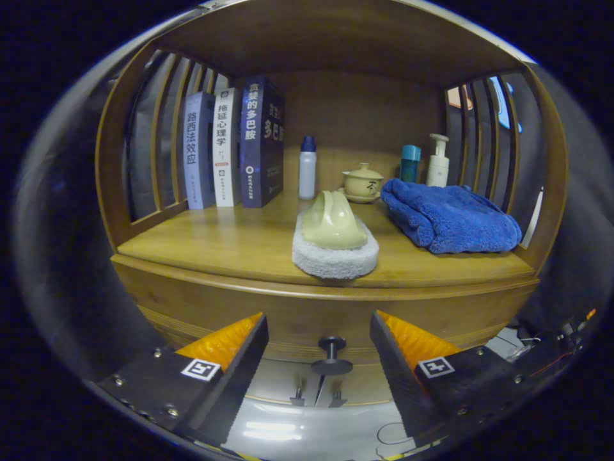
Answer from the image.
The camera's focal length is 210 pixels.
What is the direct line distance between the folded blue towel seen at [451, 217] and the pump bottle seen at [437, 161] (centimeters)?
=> ~25.0 centimeters
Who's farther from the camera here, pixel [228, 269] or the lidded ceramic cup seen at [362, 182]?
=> the lidded ceramic cup seen at [362, 182]
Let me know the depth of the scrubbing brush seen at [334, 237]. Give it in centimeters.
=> ~15.9 centimeters
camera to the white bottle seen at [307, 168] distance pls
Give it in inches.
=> ~14.7 inches
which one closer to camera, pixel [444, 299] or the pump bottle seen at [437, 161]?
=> pixel [444, 299]
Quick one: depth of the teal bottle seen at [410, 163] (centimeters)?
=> ~35.5 centimeters
